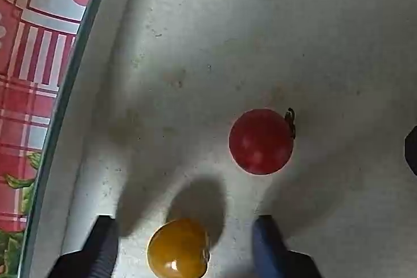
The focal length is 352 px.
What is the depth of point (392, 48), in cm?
14.1
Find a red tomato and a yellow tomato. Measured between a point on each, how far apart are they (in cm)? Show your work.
Red tomato: pixel (260, 142), depth ≈ 11.5 cm
Yellow tomato: pixel (179, 252), depth ≈ 11.1 cm
Gap in the image plane ≈ 4.5 cm
Depth gap = 11.5 - 11.1 = 0.4 cm
Total distance = √(gap in the image plane² + depth gap²) = √(4.5² + 0.4²) = 4.5 cm
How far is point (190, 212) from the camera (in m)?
0.131
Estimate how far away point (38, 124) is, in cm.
13.5
